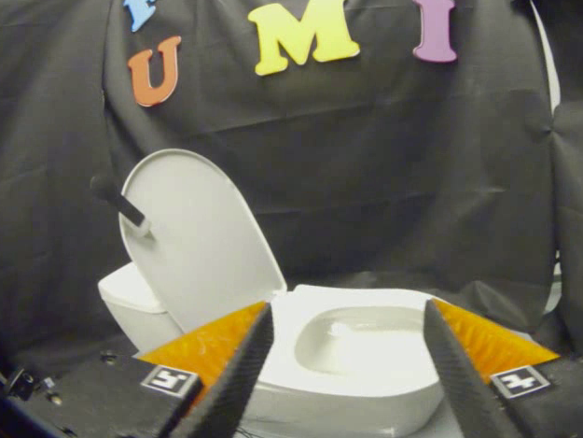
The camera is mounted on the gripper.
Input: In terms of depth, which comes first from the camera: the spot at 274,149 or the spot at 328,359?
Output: the spot at 328,359
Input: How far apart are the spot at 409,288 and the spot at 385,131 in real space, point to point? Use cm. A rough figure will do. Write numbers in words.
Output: seventy-eight centimetres
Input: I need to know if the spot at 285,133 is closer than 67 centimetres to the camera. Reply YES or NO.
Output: NO
